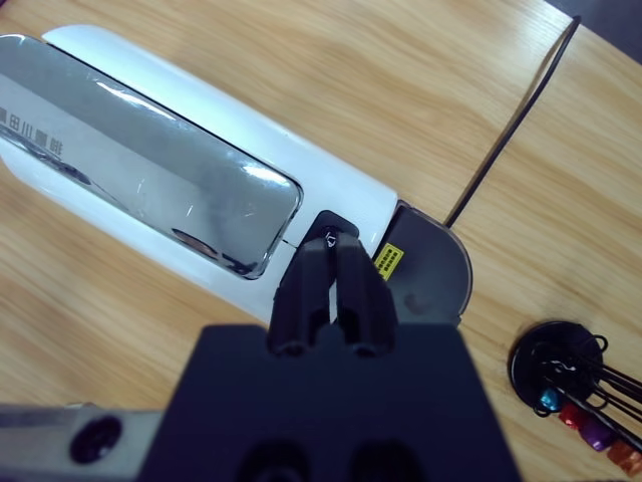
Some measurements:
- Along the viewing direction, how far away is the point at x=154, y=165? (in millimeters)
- 131 mm
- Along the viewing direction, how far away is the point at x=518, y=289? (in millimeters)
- 353 mm
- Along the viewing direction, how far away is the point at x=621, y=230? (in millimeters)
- 344 mm
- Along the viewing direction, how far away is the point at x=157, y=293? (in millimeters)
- 366 mm
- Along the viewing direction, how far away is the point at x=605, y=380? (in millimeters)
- 325 mm
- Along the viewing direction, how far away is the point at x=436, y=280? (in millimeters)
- 185 mm
